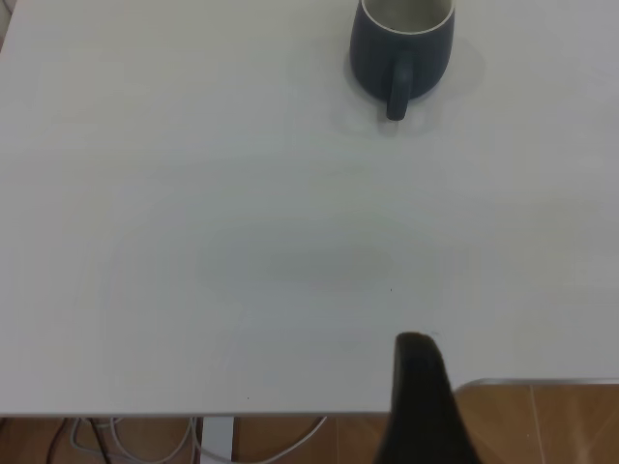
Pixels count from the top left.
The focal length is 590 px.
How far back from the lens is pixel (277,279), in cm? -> I'd say 46.0 centimetres.
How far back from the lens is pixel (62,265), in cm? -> I'd say 46.7 centimetres.
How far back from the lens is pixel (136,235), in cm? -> I'd say 47.7 centimetres.
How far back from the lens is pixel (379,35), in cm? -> I'd say 47.5 centimetres.
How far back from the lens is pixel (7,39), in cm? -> I'd say 56.4 centimetres.
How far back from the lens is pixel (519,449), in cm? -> I'd say 121.6 centimetres.
